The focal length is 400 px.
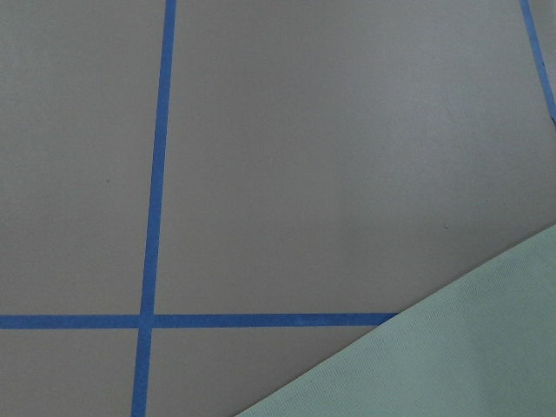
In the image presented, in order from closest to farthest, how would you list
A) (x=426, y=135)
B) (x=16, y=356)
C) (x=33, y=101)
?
(x=16, y=356), (x=33, y=101), (x=426, y=135)

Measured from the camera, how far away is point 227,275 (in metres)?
0.325

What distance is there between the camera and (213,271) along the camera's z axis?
325mm

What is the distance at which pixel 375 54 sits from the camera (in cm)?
41.5

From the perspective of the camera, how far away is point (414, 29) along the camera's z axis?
1.421ft

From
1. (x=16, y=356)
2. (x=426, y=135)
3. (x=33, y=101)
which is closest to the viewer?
(x=16, y=356)

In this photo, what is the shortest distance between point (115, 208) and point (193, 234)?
0.216 ft

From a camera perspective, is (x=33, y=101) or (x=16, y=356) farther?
(x=33, y=101)

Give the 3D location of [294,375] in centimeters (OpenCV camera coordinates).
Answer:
(1.3, 12.7, 31.0)

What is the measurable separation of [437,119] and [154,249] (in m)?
0.296

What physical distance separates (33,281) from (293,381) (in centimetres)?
21.0

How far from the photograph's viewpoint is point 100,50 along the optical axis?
371 millimetres

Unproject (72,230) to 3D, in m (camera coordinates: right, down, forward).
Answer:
(-0.162, 0.016, 0.319)

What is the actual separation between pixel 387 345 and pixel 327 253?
0.088 metres

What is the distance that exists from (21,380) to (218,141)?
0.772 ft

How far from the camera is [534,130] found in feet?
1.363

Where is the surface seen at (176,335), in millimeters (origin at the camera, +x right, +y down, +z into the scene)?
(-77, 95, 306)

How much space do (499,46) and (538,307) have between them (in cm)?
28.1

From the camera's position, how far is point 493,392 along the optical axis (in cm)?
32.8

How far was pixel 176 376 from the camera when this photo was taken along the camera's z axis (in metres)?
0.298

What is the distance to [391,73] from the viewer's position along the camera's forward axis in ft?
1.349

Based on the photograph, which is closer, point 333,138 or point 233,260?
point 233,260
